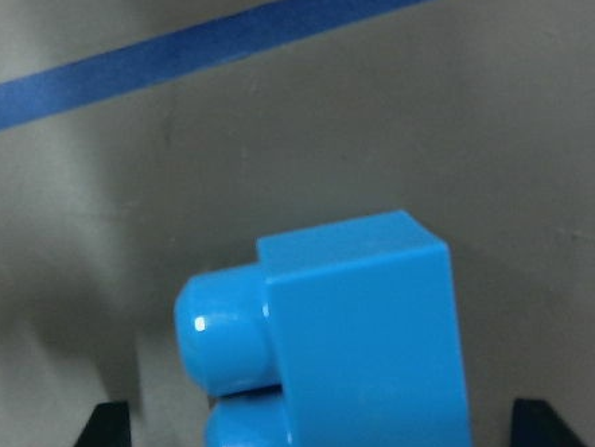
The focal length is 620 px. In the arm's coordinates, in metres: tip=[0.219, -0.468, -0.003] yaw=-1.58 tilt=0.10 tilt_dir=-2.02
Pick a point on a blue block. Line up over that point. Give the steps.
Blue block: at (323, 344)
Going straight down, the gripper lands at: (323, 409)
Offset right in the image: about -0.004 m
Offset up in the image: about 0.030 m
Image right, in the arm's axes = (cos(yaw), sin(yaw)) = (cos(-1.58), sin(-1.58)) = (-0.009, -1.000)
Image up, in the arm's axes = (-sin(yaw), cos(yaw)) = (1.000, -0.009)
Move = offset right * image right + offset up * image up = -0.004 * (-0.009, -1.000) + 0.030 * (1.000, -0.009) = (0.030, 0.004) m
Target = tip + move = (0.219, -0.468) + (0.030, 0.004) = (0.249, -0.464) m
Distance to move = sqrt(0.030^2 + 0.004^2) = 0.030 m
Lined up to begin with (within 0.02 m)? 0.030 >= 0.02, so no
